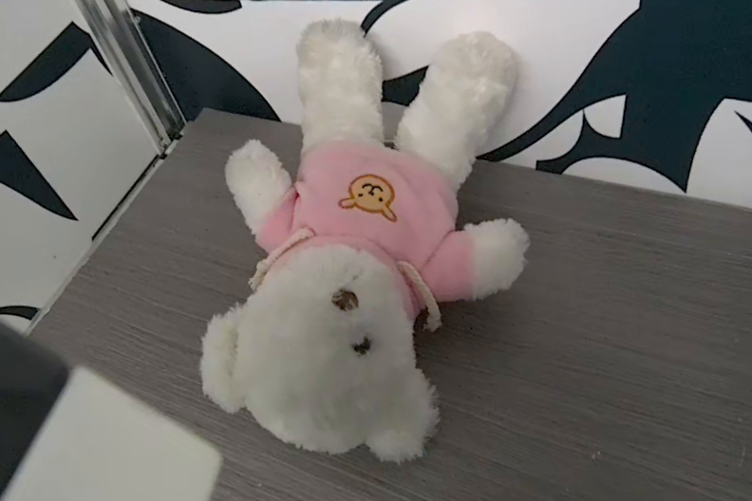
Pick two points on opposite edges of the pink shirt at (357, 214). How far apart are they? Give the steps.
True size: about 13.2 cm
Opposite edges: (289, 190), (472, 256)
Apparent size = sqrt((472 - 289)^2 + (256 - 190)^2) = 195 px
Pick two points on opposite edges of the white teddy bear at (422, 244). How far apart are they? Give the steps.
True size: about 19.4 cm
Opposite edges: (246, 221), (524, 258)
Apparent size = sqrt((524 - 246)^2 + (258 - 221)^2) = 280 px
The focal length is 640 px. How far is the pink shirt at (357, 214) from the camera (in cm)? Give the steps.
Depth = focal length * true size / apparent size = 640 * 13.2 / 195 = 43.3 cm
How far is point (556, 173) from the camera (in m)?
0.529
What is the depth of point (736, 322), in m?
0.424
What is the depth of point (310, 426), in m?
0.386
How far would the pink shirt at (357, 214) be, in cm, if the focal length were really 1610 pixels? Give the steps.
Depth = focal length * true size / apparent size = 1610 * 13.2 / 195 = 109.0 cm
